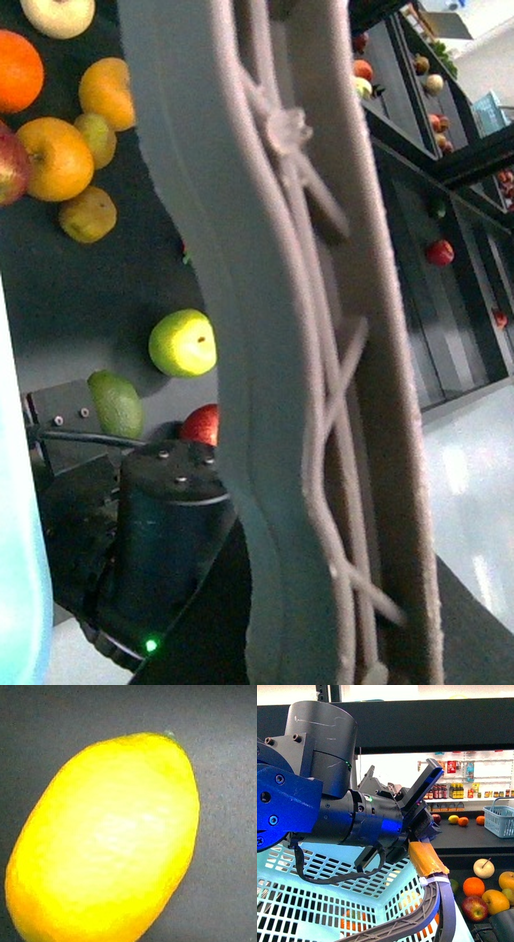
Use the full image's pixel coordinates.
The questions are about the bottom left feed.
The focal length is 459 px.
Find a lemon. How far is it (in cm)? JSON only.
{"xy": [104, 848], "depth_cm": 13.0}
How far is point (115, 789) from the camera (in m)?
0.133
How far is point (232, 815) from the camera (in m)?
0.182
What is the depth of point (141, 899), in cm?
13.4
